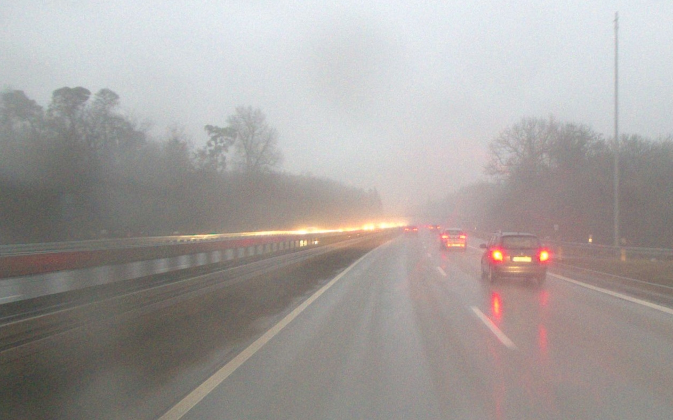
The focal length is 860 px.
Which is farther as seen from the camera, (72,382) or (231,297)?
(231,297)

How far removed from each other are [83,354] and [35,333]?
2.56m

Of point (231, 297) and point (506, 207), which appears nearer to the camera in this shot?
point (231, 297)

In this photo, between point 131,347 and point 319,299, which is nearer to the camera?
point 131,347

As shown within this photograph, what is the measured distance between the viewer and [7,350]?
6903mm

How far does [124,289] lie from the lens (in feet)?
37.0

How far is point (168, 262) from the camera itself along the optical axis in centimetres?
1402

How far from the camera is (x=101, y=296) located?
420 inches

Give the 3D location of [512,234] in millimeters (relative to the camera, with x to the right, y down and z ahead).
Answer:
(4794, 644, 23204)

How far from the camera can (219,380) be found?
28.4 feet

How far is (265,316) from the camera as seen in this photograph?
14976 millimetres

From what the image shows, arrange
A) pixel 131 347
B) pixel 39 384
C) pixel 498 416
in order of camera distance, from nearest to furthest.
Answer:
pixel 498 416 → pixel 39 384 → pixel 131 347

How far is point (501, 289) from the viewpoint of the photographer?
23105 mm

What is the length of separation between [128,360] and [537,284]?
15.3 metres

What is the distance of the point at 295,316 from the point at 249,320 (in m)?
0.95

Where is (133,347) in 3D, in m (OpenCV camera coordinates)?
(-2.54, 1.65, 11.06)

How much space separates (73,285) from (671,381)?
21.4 feet

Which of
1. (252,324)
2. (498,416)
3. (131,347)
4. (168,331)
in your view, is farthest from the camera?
(252,324)

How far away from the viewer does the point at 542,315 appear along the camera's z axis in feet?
75.0

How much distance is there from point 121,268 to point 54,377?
2686 mm

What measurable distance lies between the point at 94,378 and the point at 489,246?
625 inches

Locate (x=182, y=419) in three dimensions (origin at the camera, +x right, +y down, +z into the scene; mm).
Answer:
(-1228, 1603, 7025)

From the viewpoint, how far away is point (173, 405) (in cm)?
758
